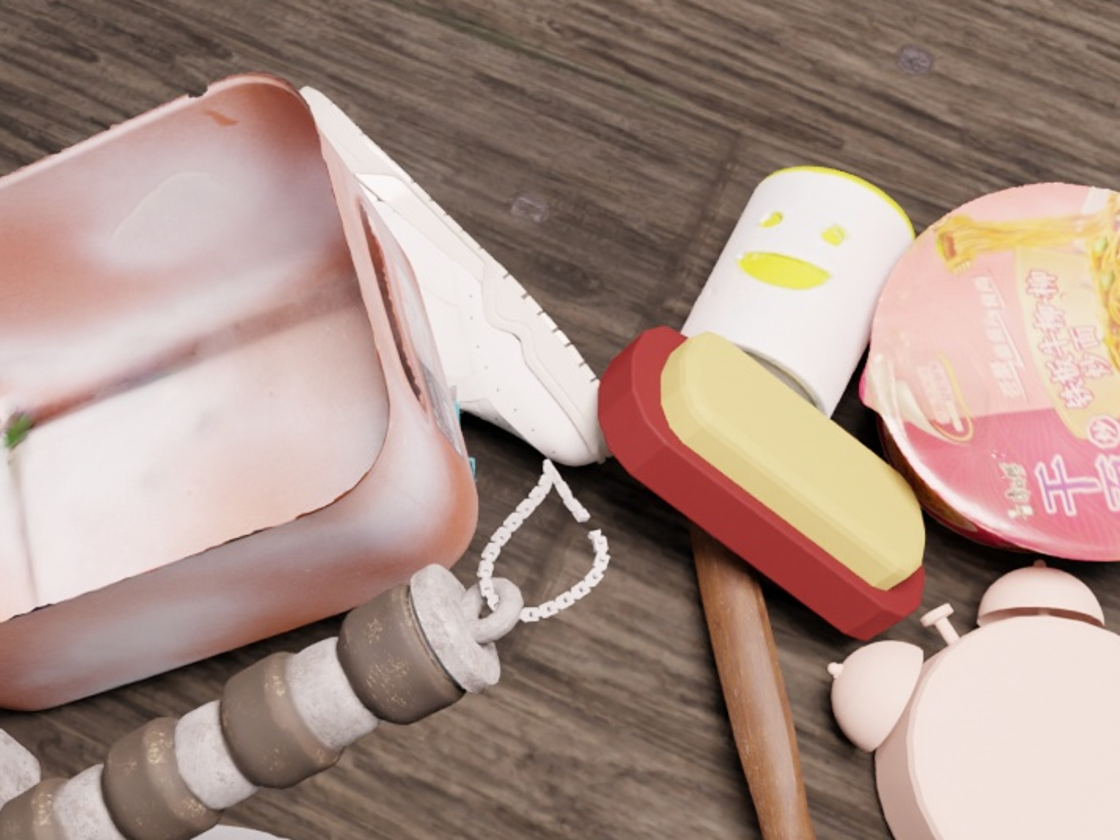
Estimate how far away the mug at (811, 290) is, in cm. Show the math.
Edge pixels: (864, 179), (765, 367)
Real span ≈ 10.3 cm
Span in pixels = sqrt((864 - 765)^2 + (367 - 179)^2) = 212 px
Focal length ≈ 1440 px
Distance = focal length * real span / span in pixels = 1440 * 10.3 / 212 = 70.0 cm
